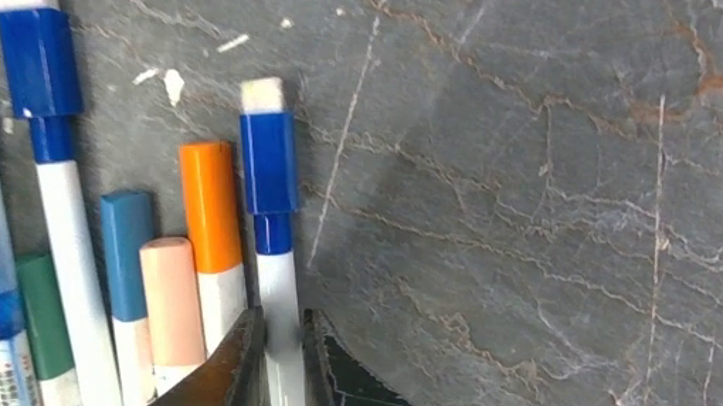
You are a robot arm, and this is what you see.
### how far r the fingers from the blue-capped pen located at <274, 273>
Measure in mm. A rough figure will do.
Close to 13 mm.

